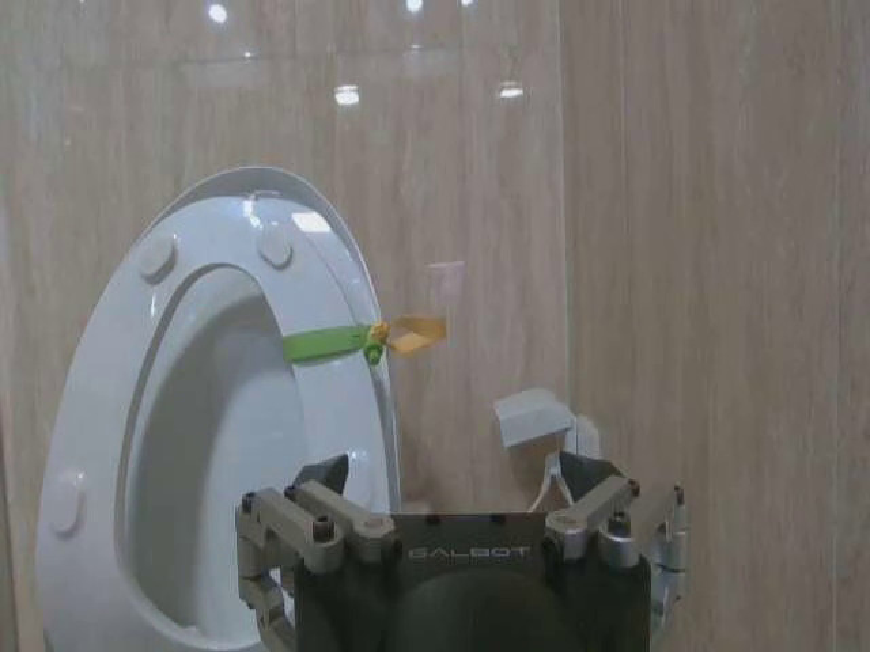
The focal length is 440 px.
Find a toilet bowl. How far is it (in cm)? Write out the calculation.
Position in the image: (185, 413)
Edge pixels: (59, 410), (392, 410)
Apparent span = 392 − 59 = 333 px
Actual span ≈ 34.8 cm
Distance from the camera = focal length × actual span ÷ apparent span = 440 × 34.8 ÷ 333 = 46.0 cm
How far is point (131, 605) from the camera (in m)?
0.44
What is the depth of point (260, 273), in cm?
46.3
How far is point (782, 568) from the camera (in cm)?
35.1
